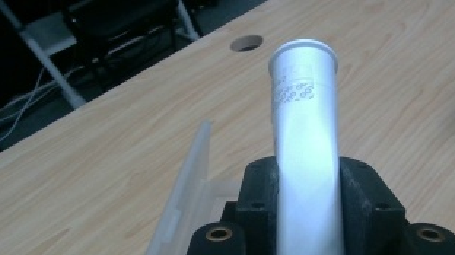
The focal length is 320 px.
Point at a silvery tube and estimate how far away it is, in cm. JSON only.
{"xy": [304, 137], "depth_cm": 10.3}
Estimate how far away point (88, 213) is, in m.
0.293
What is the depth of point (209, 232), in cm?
7.4
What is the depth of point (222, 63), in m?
0.432
